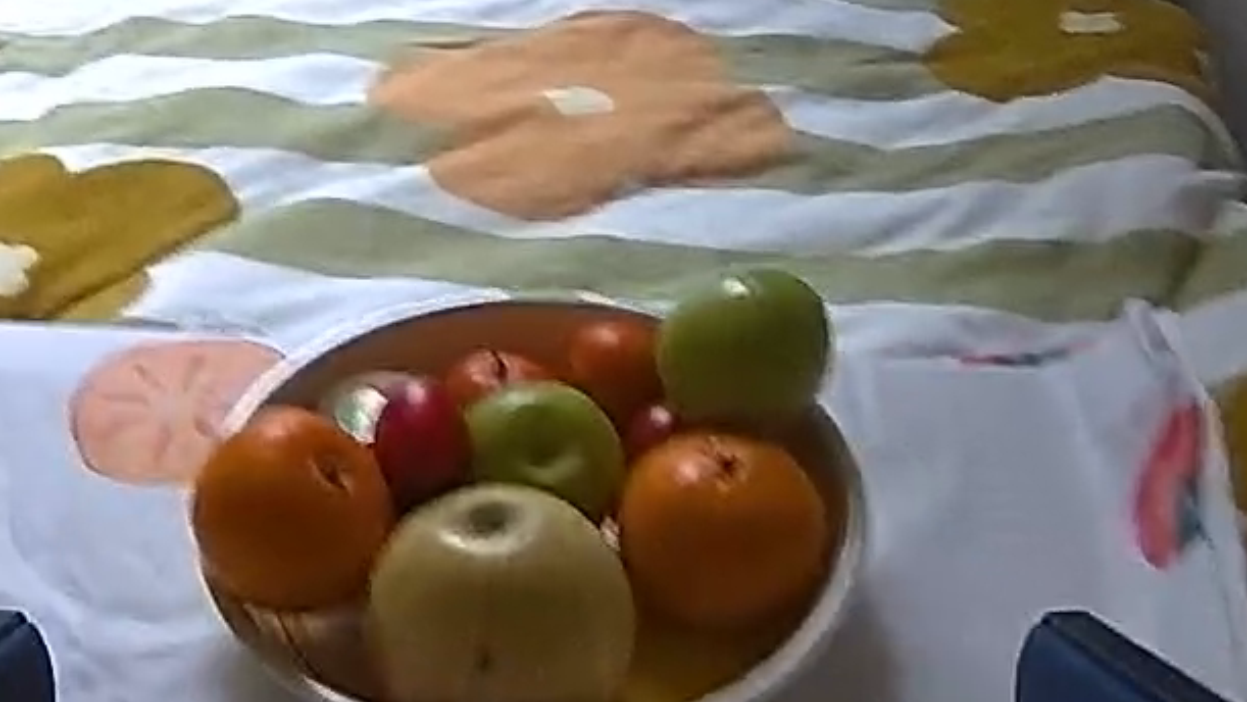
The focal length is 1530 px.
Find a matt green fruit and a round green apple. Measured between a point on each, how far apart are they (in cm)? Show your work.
Matt green fruit: at (745, 343), depth ≈ 45.8 cm
Round green apple: at (529, 435), depth ≈ 44.5 cm
Offset across the image ≈ 7.1 cm
Depth offset = 45.8 − 44.5 = 1.3 cm
Total distance = √(offset across the image² + depth offset²) = √(7.1² + 1.3²) = 7.2 cm
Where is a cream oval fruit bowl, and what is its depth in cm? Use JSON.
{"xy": [303, 656], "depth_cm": 40.9}
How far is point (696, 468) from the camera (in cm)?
43.1
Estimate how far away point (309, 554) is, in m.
0.403
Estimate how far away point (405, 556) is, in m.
0.396
